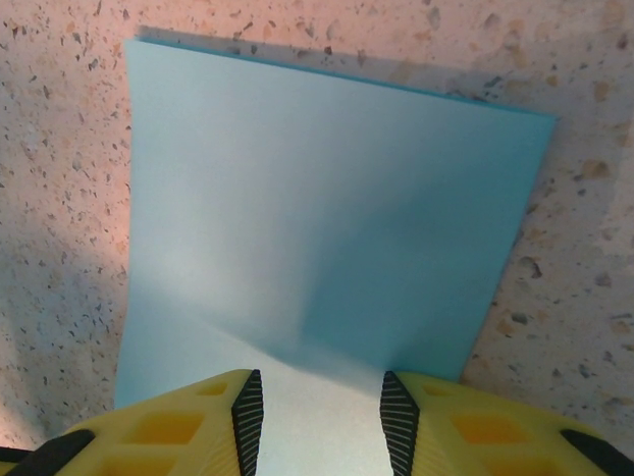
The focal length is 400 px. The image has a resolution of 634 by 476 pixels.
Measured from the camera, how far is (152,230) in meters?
0.112

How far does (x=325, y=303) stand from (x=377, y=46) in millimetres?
55

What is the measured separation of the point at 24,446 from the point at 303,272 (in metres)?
0.181

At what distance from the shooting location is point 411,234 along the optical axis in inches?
3.17

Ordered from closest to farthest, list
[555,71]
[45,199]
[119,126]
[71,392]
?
1. [555,71]
2. [119,126]
3. [45,199]
4. [71,392]

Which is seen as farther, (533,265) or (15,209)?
(15,209)

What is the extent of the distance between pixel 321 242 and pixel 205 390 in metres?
0.039

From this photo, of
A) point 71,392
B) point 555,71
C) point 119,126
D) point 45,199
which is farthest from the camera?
point 71,392

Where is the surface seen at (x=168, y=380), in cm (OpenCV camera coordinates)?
(-4.7, 4.5, 12.6)

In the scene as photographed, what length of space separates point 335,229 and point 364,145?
0.063ft

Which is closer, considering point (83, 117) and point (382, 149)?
point (382, 149)

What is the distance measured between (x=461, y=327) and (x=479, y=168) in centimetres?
3.2

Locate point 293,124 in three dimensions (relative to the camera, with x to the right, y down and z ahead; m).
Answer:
(-0.005, -0.024, 0.085)

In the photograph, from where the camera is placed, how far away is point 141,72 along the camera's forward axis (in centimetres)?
9.9

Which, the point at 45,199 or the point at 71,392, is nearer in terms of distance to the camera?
the point at 45,199

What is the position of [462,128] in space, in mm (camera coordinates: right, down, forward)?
(26, -20, 72)

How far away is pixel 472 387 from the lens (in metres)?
0.084

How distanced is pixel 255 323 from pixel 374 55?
0.070 meters

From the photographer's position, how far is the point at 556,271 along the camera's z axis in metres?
0.072

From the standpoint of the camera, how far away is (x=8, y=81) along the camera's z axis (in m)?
0.121

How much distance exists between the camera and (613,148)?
64 mm

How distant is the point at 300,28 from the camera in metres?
0.080

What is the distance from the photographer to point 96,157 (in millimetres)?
114
